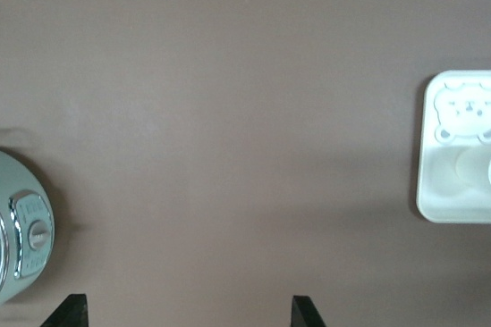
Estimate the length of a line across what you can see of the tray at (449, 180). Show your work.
Physical span ≈ 22.5 cm
Edges: (455, 71), (455, 222)
Apparent span = 222 − 71 = 151 px
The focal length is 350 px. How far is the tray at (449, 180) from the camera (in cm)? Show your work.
Depth = focal length × physical span ÷ apparent span = 350 × 22.5 ÷ 151 = 52.2 cm
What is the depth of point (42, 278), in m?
0.577
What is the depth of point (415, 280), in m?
0.544
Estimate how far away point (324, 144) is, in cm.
52.6
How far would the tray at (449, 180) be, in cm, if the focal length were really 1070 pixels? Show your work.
Depth = focal length × physical span ÷ apparent span = 1070 × 22.5 ÷ 151 = 159.4 cm
